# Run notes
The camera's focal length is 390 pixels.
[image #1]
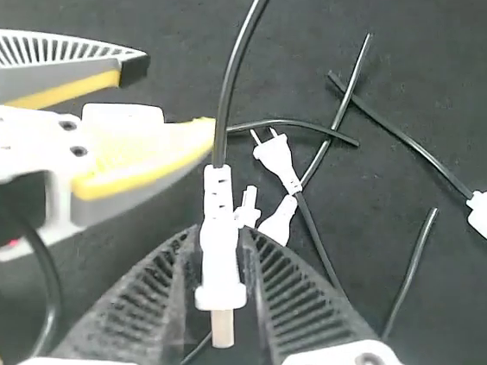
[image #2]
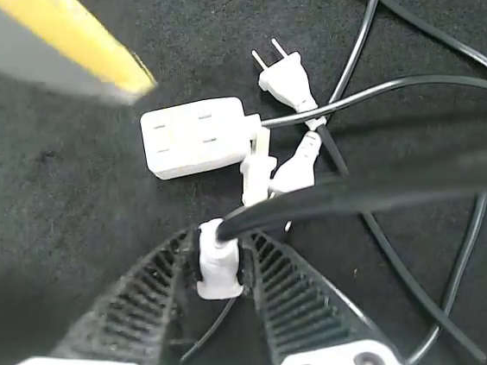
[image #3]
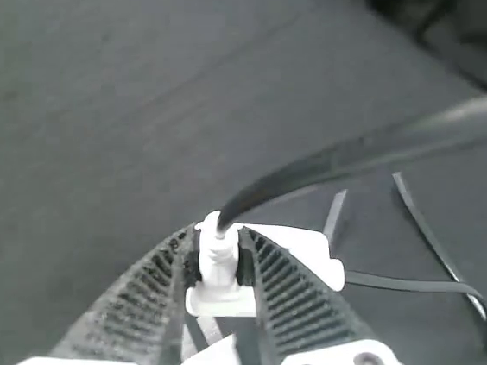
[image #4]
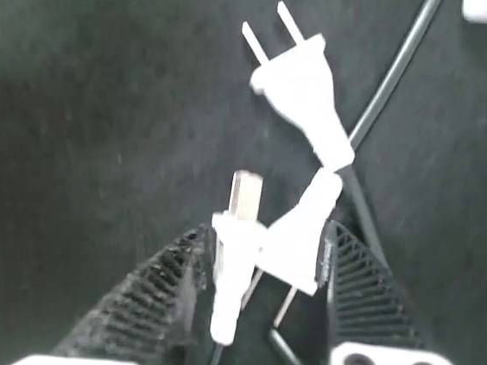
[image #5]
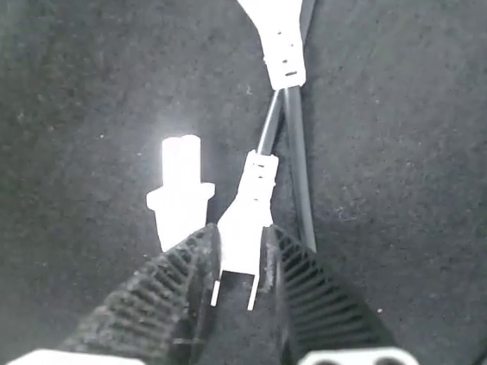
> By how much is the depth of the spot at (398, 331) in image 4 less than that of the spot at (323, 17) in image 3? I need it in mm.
252
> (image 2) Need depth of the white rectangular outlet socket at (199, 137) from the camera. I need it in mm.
181
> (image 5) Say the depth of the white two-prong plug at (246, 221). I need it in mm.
124
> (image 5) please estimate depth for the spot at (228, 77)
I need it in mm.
116
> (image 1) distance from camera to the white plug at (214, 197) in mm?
129
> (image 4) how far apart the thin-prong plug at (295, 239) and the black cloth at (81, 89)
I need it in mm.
84
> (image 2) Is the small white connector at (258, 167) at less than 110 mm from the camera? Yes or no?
no
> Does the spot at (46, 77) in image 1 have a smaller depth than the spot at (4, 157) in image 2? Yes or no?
yes
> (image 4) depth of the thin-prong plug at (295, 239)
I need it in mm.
121
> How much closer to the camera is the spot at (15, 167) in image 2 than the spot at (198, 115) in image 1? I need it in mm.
70
